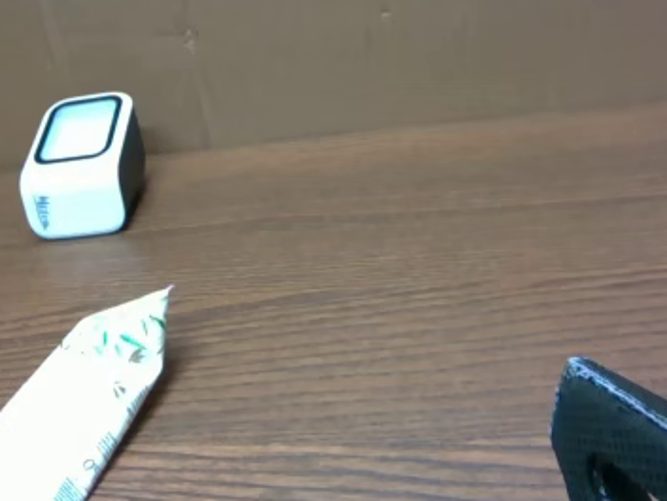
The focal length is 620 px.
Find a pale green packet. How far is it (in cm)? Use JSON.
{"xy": [34, 462], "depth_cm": 28.0}
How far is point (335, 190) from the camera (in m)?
0.526
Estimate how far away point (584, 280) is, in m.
0.368
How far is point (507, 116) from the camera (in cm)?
59.2
